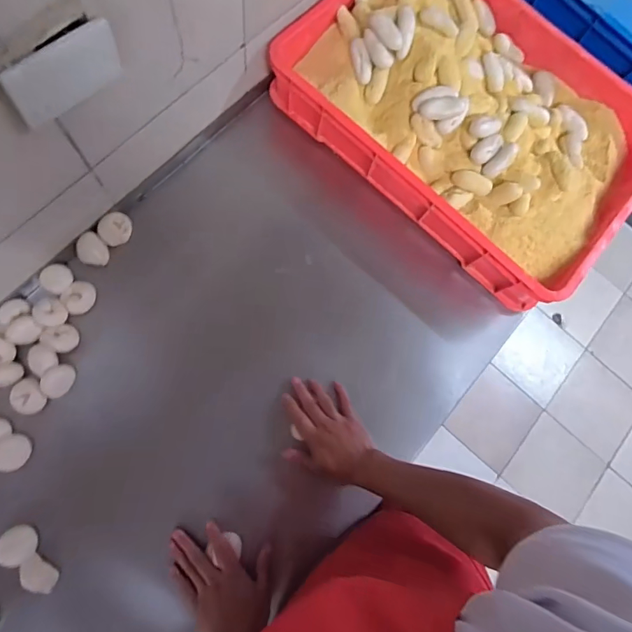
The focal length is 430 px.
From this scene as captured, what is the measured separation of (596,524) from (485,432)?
478 mm

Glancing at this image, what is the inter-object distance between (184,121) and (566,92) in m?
0.685

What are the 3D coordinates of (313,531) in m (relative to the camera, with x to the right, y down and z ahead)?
(-0.003, 0.314, 0.639)

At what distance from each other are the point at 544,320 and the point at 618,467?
58.4 cm

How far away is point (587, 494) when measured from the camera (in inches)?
61.01

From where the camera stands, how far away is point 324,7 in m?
0.704

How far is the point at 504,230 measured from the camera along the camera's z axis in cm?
68.9

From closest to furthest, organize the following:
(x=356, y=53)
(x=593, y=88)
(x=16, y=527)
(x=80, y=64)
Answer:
(x=80, y=64) < (x=16, y=527) < (x=356, y=53) < (x=593, y=88)

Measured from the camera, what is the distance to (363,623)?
27.6 centimetres

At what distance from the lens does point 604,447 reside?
5.234 feet

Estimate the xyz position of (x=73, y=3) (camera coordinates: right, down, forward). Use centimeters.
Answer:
(-22.3, -28.8, 38.8)

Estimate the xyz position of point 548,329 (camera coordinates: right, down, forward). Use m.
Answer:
(0.884, 0.050, 1.647)

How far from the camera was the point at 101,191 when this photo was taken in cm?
61.5

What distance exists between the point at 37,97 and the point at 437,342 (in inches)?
24.41

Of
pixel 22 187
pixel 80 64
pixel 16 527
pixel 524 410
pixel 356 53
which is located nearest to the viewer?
pixel 80 64

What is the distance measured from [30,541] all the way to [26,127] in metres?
0.535

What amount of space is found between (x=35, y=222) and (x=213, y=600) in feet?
1.844

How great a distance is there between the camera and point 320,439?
648 millimetres

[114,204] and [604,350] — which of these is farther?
[604,350]

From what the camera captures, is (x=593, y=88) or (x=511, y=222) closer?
(x=511, y=222)

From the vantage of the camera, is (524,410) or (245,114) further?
(524,410)

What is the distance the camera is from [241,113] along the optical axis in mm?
757

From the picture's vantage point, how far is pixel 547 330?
64.72 inches
